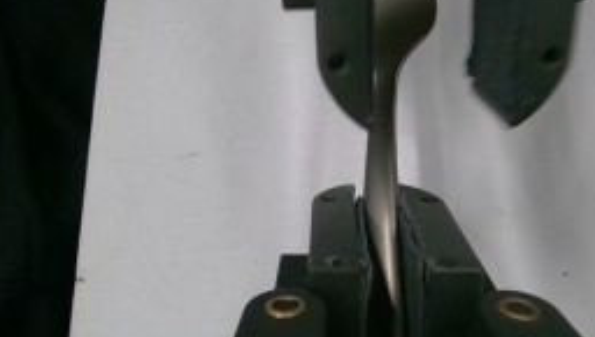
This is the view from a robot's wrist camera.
Work out how far the surface at (591,149) is from the camera's viewpoint.

About 13.5 cm.

Estimate how far from the lens the surface at (191,40) is.

About 16.4 cm.

Please give distance of the surface at (533,36) from the surface at (115,105).

About 12.6 cm.

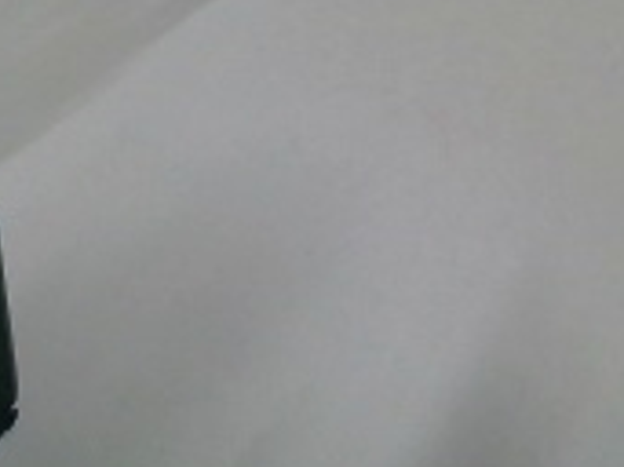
Work out how far the surface at (472,125) is from the camera's viewpoint.

About 20.5 cm.

Estimate how far from the lens the surface at (374,457) is.

About 14.8 cm.

Please give distance of the surface at (268,242) from the surface at (414,71).

About 7.2 cm.

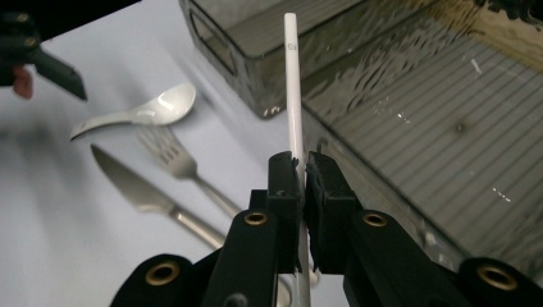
Work out how far the surface at (26,205) is from the camera's viewpoint.

About 24.4 cm.

Estimate how far from the lens the surface at (479,182) is.

About 21.4 cm.

Please give distance of the surface at (283,225) from the surface at (26,205).

About 27.9 cm.

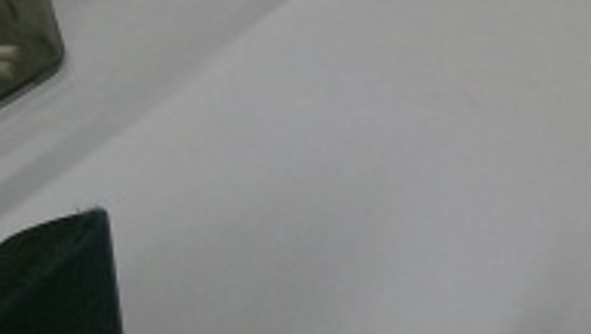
Work out how far the surface at (323,50) is from the camera's viewpoint.

About 21.4 cm.

Estimate how far from the lens the surface at (577,280) is.

About 16.0 cm.

Please give distance of the surface at (323,50) from the surface at (372,271).

About 8.2 cm.

